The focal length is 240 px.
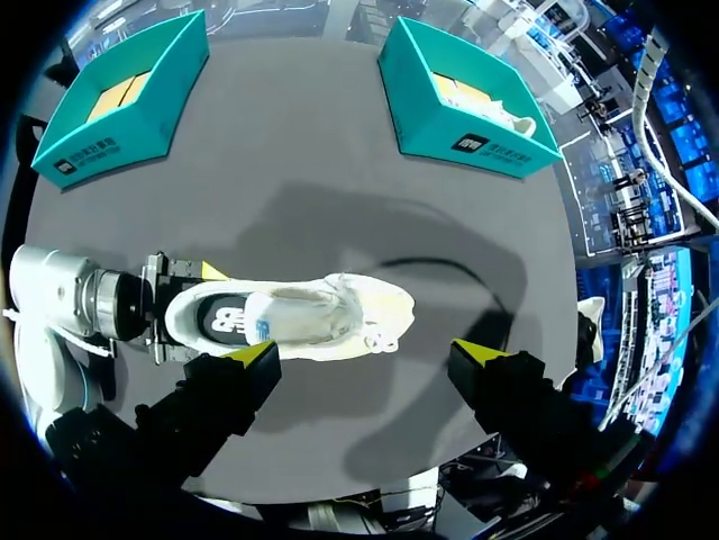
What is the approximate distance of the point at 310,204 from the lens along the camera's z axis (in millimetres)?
329

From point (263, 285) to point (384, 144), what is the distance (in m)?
0.31

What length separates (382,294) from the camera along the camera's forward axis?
0.939ft

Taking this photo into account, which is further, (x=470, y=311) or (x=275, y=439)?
(x=470, y=311)

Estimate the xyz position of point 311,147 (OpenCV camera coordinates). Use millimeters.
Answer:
(-84, -177, 342)

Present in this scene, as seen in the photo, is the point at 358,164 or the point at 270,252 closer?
the point at 270,252

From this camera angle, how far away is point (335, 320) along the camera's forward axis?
25.8 centimetres

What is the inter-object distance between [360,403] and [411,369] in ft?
0.31

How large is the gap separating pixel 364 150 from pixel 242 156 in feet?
0.65

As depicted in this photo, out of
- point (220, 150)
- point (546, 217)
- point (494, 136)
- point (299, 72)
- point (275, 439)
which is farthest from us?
point (546, 217)

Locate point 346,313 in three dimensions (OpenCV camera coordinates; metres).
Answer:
(-0.020, 0.059, 0.257)

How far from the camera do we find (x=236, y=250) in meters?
0.29

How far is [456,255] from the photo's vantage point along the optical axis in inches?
15.40

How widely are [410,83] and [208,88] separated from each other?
1.259 ft

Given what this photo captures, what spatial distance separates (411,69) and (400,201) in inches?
9.40

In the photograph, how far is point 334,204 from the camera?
1.115 feet

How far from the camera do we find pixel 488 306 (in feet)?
1.31

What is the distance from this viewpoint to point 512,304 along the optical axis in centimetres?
42.3

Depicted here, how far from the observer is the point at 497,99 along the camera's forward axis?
19.68 inches

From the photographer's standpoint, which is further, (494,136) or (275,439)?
(494,136)

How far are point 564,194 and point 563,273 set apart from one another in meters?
0.31

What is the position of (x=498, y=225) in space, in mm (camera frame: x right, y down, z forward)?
(278, -71, 438)

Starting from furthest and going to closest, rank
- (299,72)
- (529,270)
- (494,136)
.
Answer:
(529,270) > (299,72) > (494,136)
